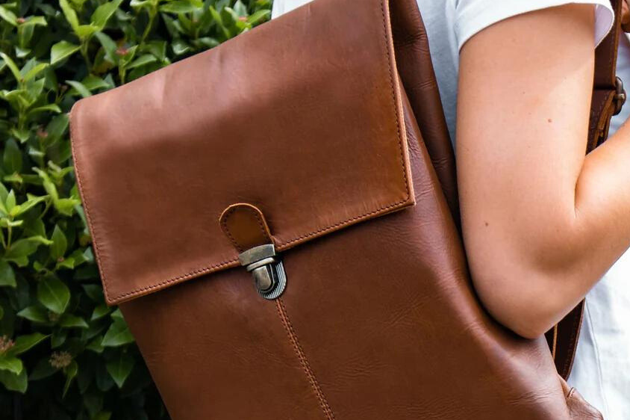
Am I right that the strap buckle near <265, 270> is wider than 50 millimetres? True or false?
false
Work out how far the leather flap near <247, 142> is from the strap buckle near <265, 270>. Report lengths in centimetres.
It's about 10.4 centimetres.
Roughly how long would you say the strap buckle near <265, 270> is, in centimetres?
About 4.4 centimetres.
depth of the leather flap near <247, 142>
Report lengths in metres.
Estimated at 1.297 metres.
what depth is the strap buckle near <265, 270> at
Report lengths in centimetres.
Close to 129.5 centimetres.
